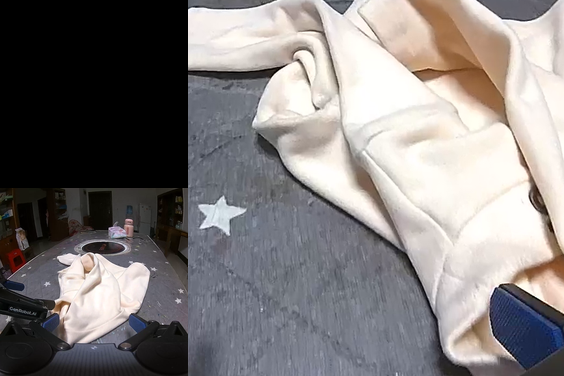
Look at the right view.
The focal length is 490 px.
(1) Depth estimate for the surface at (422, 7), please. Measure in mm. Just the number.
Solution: 255
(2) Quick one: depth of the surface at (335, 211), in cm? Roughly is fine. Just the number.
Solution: 23
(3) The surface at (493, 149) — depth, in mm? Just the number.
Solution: 201
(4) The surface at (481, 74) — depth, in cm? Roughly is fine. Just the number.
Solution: 29
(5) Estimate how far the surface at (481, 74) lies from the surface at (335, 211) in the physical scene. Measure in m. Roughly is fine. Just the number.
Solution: 0.13
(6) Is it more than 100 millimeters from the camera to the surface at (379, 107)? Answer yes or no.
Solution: Yes
